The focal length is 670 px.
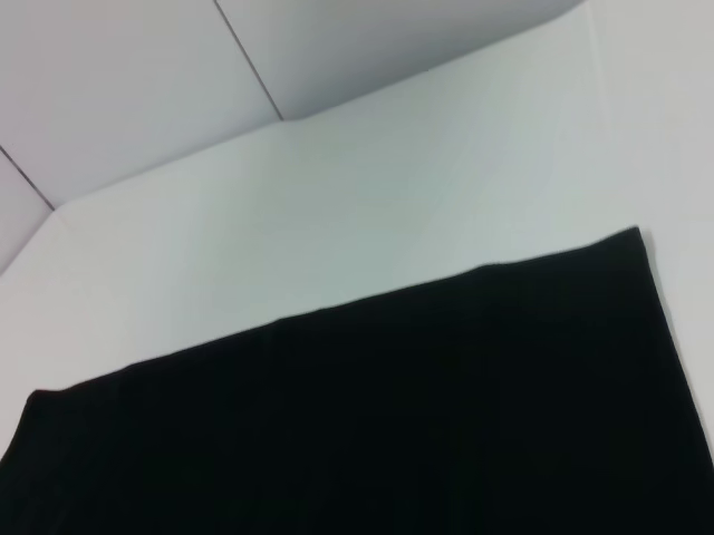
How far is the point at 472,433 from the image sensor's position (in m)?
0.373

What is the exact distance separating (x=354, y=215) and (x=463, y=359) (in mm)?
230

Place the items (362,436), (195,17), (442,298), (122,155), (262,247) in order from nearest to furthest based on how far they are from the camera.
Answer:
(362,436) < (442,298) < (262,247) < (195,17) < (122,155)

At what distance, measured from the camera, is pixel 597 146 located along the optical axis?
525mm

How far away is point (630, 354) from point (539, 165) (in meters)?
0.216

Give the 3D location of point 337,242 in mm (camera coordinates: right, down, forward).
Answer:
(-23, -24, 588)

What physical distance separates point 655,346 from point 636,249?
3.20 inches

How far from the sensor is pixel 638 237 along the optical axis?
431 millimetres

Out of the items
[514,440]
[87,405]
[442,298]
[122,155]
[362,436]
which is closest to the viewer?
[514,440]

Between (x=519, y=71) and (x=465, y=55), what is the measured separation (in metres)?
0.145

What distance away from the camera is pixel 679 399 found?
0.335 meters

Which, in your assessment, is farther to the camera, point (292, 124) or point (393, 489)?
point (292, 124)

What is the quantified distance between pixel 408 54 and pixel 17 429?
574 mm

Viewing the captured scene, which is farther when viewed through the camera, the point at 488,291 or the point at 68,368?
the point at 68,368

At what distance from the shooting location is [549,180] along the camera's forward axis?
1.705 feet

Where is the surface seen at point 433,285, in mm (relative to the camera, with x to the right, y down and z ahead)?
(50, 12, 484)

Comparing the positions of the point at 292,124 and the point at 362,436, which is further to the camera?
the point at 292,124

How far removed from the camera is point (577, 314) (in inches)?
15.94

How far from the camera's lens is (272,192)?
720 millimetres

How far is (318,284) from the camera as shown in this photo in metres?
0.551

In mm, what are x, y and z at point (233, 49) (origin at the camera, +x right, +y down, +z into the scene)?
(-156, -265, 817)

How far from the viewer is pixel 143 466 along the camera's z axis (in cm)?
47.4

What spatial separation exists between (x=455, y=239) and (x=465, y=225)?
1.6 centimetres
